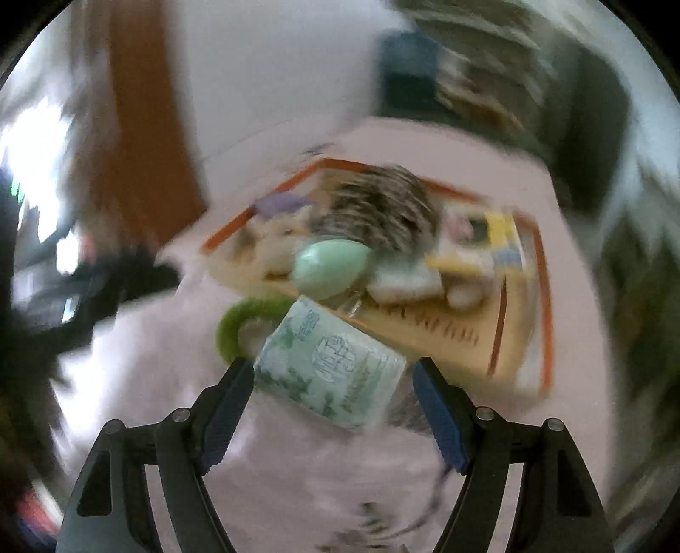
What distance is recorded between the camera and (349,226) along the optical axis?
0.184 meters

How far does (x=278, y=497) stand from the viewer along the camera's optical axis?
112 millimetres

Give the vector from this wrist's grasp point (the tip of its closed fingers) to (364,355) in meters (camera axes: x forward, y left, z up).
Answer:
(0.007, -0.014, 0.002)

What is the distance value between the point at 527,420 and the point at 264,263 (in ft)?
0.788

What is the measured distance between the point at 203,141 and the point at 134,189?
111mm

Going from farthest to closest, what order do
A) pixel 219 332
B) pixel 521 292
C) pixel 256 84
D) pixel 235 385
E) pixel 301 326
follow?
pixel 256 84, pixel 521 292, pixel 219 332, pixel 301 326, pixel 235 385

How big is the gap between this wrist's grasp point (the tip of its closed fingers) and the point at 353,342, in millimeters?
15

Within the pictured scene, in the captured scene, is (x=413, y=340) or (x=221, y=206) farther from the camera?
(x=221, y=206)

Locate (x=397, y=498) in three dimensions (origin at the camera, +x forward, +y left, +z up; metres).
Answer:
(0.112, -0.035, -0.118)

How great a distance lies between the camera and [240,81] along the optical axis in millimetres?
268

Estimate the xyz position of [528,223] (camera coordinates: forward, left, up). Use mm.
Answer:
(245, -231, 81)

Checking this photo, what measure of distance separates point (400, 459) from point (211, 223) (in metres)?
0.301

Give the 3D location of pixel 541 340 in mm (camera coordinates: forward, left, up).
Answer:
(158, -163, -39)

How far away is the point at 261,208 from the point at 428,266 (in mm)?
161

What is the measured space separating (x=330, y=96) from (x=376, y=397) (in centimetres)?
66.8

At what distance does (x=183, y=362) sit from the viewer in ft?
0.543

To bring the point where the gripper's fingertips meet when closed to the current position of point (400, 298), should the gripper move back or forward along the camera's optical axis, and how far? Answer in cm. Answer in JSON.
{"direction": "forward", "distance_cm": 5.3}

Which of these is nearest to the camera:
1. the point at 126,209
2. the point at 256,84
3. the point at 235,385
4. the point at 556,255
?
the point at 235,385

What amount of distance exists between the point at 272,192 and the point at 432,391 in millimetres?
228

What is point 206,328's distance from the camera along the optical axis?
0.186 metres

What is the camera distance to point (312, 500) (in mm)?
112

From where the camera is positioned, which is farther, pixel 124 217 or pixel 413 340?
pixel 124 217

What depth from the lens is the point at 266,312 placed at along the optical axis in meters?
0.170

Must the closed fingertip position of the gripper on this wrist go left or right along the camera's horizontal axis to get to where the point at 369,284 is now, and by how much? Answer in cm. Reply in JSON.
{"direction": "right", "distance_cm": 2.2}

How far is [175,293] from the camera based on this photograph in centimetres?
20.9

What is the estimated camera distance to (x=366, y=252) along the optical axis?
0.182 m
